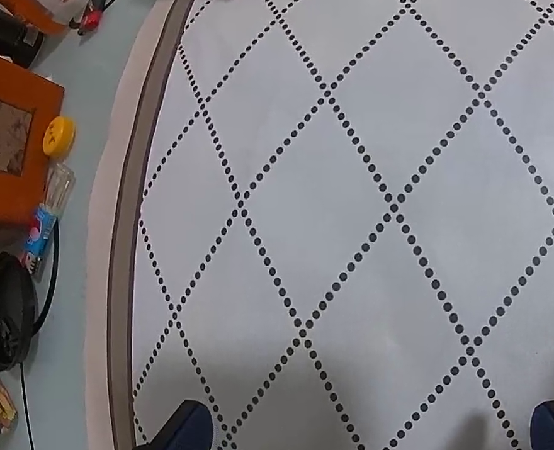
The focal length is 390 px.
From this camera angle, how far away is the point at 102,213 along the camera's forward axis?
0.713 ft

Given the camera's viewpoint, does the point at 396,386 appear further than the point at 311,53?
No

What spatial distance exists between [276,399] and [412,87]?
5.81 inches

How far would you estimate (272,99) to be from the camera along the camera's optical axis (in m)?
0.181

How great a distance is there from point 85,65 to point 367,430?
0.323m

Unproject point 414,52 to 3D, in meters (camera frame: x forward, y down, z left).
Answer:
(0.157, -0.081, -0.057)

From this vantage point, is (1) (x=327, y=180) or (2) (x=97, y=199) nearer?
(1) (x=327, y=180)

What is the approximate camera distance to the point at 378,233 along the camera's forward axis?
14.9 cm

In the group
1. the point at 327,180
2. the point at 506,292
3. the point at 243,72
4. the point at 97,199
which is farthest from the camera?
the point at 97,199

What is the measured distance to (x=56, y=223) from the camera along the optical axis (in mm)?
247

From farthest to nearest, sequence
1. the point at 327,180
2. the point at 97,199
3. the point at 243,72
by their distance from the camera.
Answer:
the point at 97,199
the point at 243,72
the point at 327,180

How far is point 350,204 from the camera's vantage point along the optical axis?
0.511 ft

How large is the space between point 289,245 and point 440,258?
0.205ft

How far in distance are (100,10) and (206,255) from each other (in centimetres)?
26.7

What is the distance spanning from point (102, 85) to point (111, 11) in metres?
0.088

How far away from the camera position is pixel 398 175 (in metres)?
0.150

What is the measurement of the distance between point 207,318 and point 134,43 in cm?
19.8

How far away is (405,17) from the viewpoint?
0.533 feet

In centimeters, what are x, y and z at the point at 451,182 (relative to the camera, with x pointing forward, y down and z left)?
(14.0, -1.8, -6.7)

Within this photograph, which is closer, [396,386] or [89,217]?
[396,386]

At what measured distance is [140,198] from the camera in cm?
20.6

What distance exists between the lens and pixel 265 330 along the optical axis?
0.530 ft

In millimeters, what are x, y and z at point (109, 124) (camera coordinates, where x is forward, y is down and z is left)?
(233, -68, 112)
